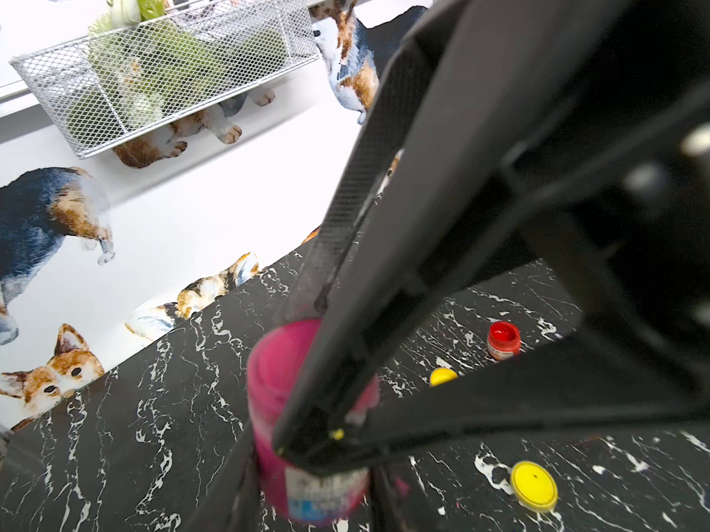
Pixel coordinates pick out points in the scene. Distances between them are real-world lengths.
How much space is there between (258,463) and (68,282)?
0.611 meters

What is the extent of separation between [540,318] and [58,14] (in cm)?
76.2

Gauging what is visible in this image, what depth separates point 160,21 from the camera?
346 millimetres

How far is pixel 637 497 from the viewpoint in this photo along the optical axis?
281 mm

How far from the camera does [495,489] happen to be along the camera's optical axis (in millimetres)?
296

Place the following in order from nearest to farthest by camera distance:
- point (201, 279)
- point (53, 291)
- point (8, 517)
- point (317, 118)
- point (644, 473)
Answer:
point (644, 473)
point (8, 517)
point (53, 291)
point (201, 279)
point (317, 118)

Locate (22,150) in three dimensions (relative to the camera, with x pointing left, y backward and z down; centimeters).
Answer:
(49.2, -38.8, -16.0)

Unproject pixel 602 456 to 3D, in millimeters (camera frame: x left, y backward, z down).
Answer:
(-216, -304, 158)

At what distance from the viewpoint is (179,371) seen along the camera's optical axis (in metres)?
0.479

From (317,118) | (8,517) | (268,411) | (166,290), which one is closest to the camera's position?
(268,411)

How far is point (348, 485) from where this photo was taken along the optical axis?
7.7 cm

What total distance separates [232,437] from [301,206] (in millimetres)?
470

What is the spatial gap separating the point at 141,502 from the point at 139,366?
0.773ft

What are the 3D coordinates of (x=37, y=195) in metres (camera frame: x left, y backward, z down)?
(0.493, -0.413, -0.102)

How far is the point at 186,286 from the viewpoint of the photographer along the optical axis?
23.60 inches

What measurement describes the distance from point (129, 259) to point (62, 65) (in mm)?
308

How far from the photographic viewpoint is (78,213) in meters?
0.452

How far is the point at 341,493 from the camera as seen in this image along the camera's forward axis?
76 millimetres

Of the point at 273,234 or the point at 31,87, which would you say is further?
the point at 273,234

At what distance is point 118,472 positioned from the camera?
36.7 cm

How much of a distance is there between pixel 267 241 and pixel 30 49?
0.463m

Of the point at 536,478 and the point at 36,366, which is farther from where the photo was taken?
the point at 36,366

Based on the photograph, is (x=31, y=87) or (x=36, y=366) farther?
(x=36, y=366)
